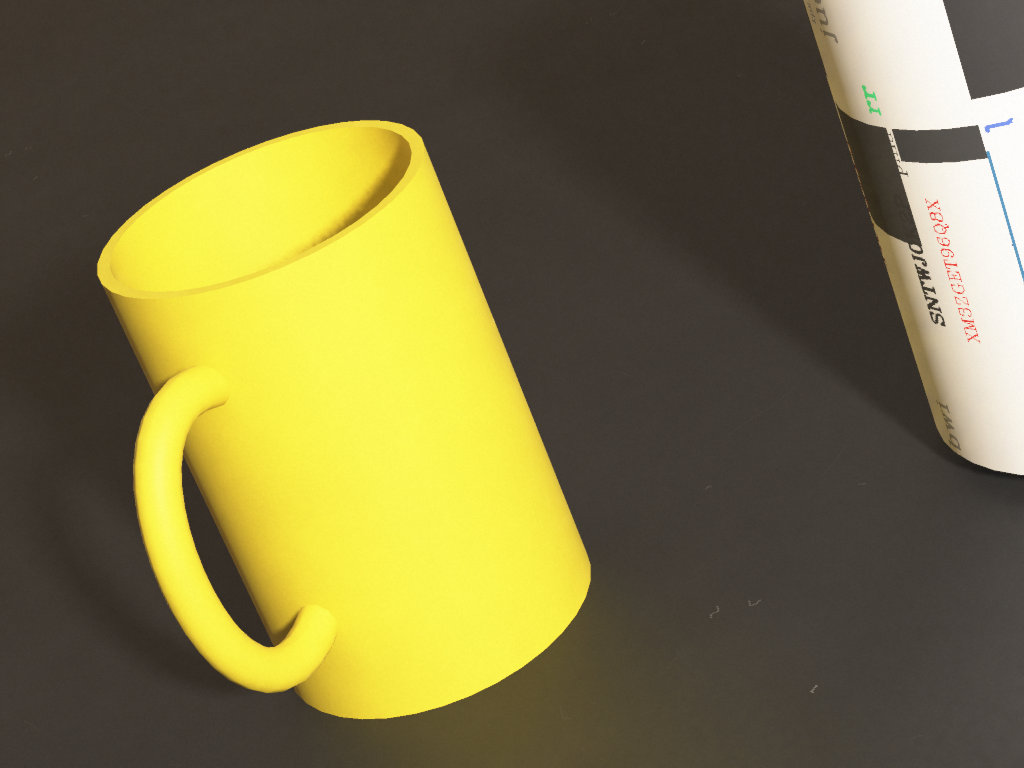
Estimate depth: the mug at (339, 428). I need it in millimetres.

546mm

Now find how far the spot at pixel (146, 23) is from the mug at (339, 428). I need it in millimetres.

618mm

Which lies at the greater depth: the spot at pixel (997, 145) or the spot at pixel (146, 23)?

the spot at pixel (146, 23)

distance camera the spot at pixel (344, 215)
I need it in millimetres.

602mm

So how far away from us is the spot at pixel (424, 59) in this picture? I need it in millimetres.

961mm

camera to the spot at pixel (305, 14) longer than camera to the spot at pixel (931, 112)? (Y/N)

Y

